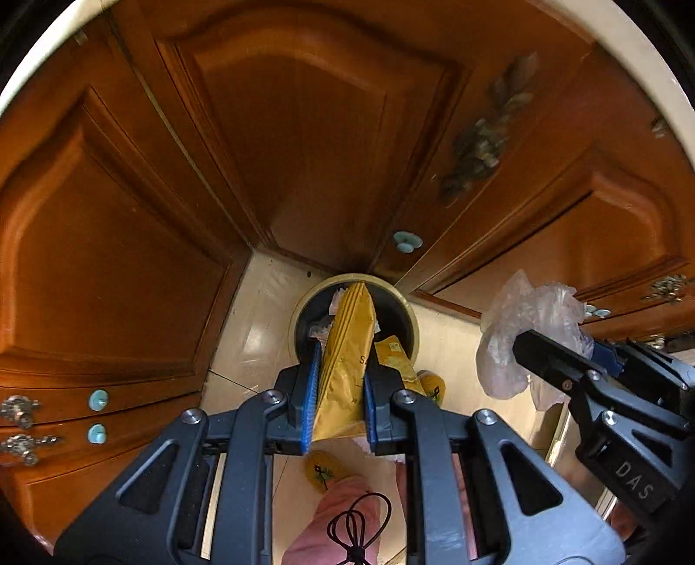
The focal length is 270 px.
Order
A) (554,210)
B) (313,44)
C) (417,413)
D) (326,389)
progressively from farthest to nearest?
(554,210), (313,44), (326,389), (417,413)

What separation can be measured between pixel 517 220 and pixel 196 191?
453 millimetres

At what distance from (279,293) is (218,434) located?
71.6 centimetres

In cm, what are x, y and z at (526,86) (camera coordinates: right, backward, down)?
(10.4, -9.6, -10.6)

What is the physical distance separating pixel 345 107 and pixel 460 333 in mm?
726

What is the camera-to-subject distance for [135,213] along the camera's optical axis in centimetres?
27.1

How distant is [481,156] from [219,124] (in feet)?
0.815

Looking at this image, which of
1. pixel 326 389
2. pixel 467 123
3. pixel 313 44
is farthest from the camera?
pixel 467 123

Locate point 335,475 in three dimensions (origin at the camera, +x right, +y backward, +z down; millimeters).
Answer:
(-25, -601, 578)

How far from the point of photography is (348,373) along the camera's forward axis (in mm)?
95

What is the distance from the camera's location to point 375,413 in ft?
0.246

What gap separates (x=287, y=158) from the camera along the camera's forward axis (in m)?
0.261

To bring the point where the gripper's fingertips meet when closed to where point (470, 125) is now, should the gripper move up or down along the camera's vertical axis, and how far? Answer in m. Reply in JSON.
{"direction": "up", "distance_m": 0.134}

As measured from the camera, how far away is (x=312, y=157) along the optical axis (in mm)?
245

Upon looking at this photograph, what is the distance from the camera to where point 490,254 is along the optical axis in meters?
0.307

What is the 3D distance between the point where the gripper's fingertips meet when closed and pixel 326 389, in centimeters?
4.1

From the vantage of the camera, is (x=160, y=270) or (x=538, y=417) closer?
(x=160, y=270)

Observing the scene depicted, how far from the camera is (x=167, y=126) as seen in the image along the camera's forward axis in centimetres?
23.0

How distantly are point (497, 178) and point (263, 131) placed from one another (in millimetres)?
215

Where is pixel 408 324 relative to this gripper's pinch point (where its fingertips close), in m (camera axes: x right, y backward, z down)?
(0.125, -0.362, 0.063)

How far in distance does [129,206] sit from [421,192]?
0.352 metres

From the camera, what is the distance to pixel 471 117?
13.8 cm

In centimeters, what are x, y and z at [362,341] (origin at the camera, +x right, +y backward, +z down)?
(0.8, -10.5, 2.8)

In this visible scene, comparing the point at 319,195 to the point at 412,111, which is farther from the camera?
the point at 319,195

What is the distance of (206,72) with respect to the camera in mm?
152

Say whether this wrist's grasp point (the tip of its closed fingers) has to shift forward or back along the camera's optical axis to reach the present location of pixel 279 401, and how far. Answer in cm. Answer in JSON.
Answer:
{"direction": "back", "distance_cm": 5.6}

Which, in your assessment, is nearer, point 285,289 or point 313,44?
point 313,44
